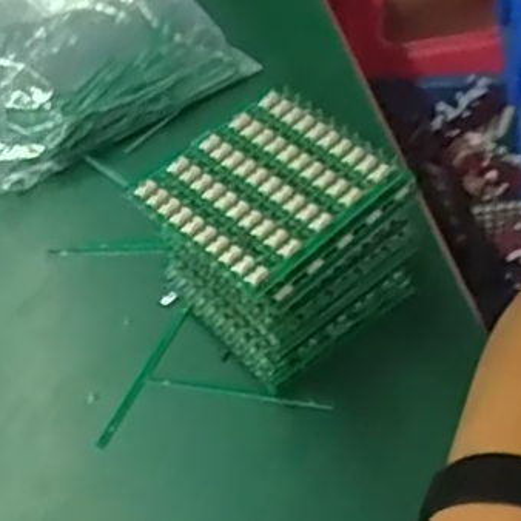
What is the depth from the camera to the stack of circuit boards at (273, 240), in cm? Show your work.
Edge pixels: (186, 307), (397, 160)
True span parallel to the image plane ≈ 11.7 cm
Apparent span = √((397 - 186)² + (307 - 160)²) = 257 px
Focal length ≈ 910 px
Distance from the camera = focal length · true span / apparent span = 910 · 11.7 / 257 = 41.4 cm
